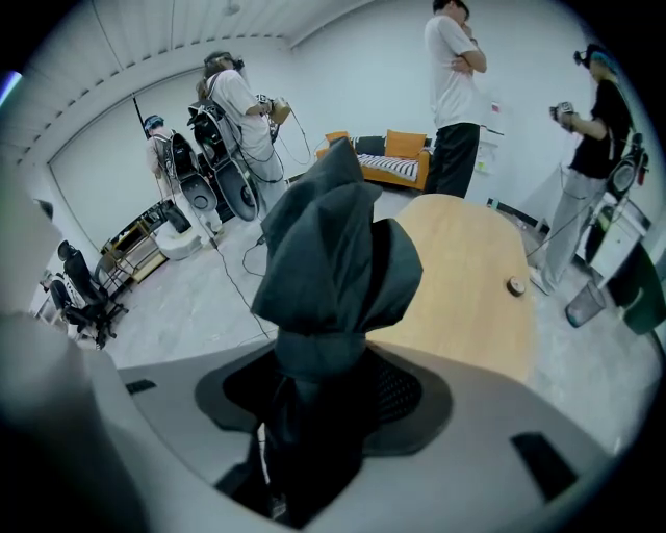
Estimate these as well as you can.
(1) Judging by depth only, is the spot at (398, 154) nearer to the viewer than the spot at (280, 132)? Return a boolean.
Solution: True
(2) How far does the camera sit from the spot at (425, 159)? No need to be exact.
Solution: Maybe 119cm.
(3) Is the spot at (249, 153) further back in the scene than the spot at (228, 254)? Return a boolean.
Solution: False
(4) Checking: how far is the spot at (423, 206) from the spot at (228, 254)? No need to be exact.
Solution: approx 167cm
